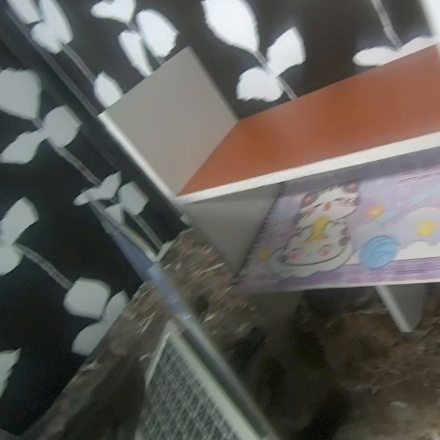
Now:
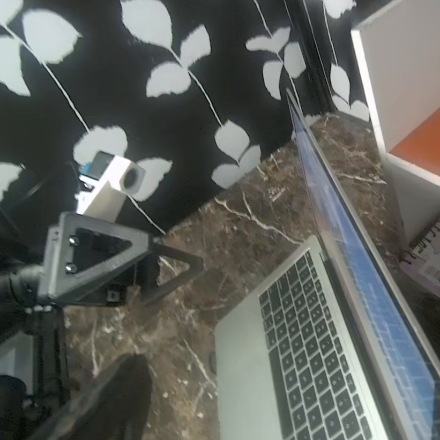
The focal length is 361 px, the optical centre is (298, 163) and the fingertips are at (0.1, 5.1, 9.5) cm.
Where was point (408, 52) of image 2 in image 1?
[160, 120]
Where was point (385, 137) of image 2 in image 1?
[170, 185]
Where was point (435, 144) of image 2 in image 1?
[211, 172]
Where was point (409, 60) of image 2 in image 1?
[164, 126]
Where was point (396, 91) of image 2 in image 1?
[166, 150]
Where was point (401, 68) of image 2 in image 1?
[160, 133]
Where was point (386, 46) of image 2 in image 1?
[138, 120]
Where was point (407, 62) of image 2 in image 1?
[163, 128]
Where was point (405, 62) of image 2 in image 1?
[162, 127]
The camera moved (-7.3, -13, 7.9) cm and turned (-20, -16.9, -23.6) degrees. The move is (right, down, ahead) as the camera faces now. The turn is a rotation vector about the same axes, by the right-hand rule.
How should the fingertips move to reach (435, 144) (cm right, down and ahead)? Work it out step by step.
Match in image 1: (211, 172)
Lens distortion: small
Without the rotation = (211, 172) rotated by (20, 16.9, 23.6) degrees = (346, 30)
Disparity in y = 30 − 144 = -114 px
Pixels from centre = 30 − 163 = -133 px
Depth = (focal length × move down − pixels from centre × move ahead) ÷ disparity = (361 × (-13) − (-133) × 7.9) ÷ (-114) = (-4693 − (-1050.7)) ÷ (-114) = -3642.3 ÷ (-114) = 32.0 cm
Right of the camera = (x − centre x) × depth ÷ focal length = (435 − 298) × 32.0 ÷ 361 = 12.1 cm
Down from the camera = (y − centre y) × depth ÷ focal length = (144 − 163) × 32.0 ÷ 361 = -1.7 cm
Offset = (right, down, depth) − fingertips = (12.1, -1.7, 32.0) − (0.1, 5.1, 9.5) = (12.0, -6.8, 22.5) cm
Between the fingers? no
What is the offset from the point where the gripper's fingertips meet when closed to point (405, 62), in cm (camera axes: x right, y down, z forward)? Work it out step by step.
Match in image 1: (162, 127)
Lens distortion: small
Without the rotation = (162, 127) rotated by (20, 16.9, 23.6) degrees = (317, -37)
Disparity in y = -37 − 62 = -99 px
Pixels from centre = -37 − 163 = -200 px
Depth = (focal length × move down − pixels from centre × move ahead) ÷ disparity = (361 × (-13) − (-200) × 7.9) ÷ (-99) = (-4693 − (-1580)) ÷ (-99) = -3113 ÷ (-99) = 31.4 cm
Right of the camera ≈ 9.4 cm
Down from the camera ≈ -8.2 cm
Offset = (right, down, depth) − fingertips = (9.4, -8.2, 31.4) − (0.1, 5.1, 9.5) = (9.3, -13.3, 21.9) cm
Between the fingers? no
